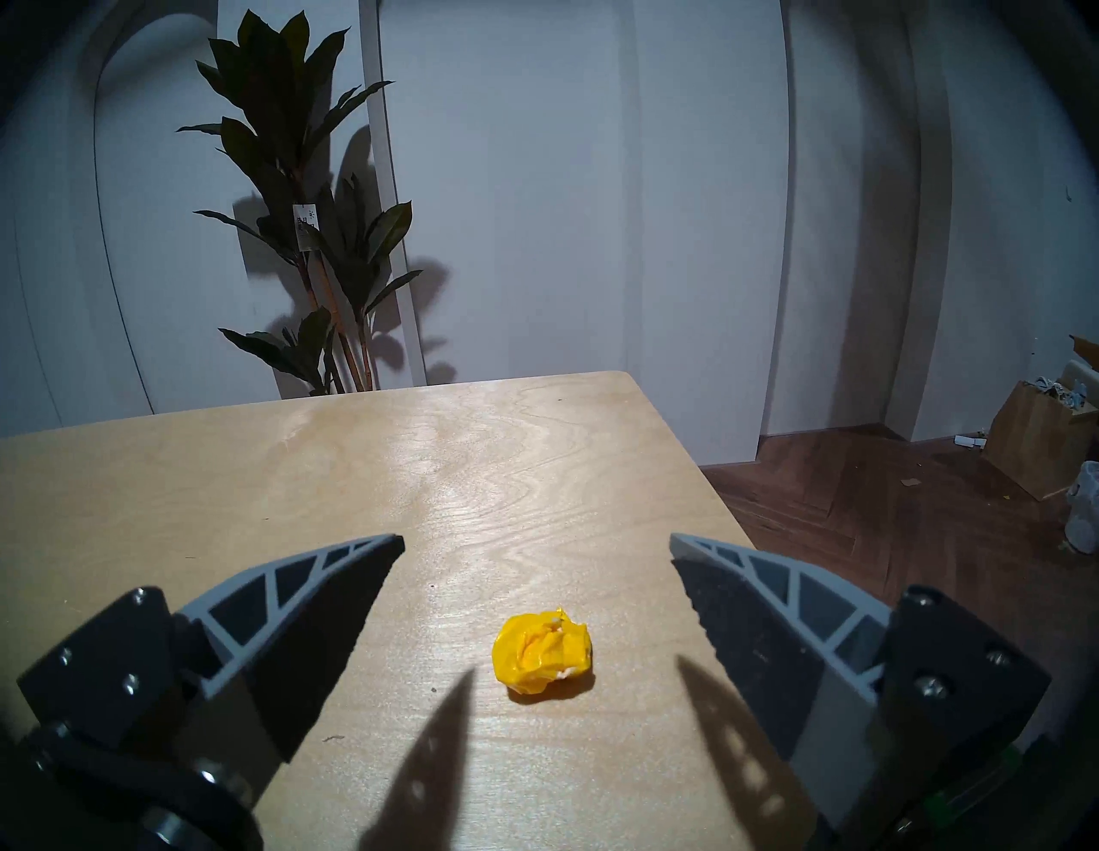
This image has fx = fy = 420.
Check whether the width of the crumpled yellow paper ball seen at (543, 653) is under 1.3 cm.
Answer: No.
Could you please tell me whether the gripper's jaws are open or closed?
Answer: Open
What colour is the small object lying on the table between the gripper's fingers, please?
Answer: The small object is bright yellow.
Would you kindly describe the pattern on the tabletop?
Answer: The tabletop has a natural wood grain with wavy, swirling lines.
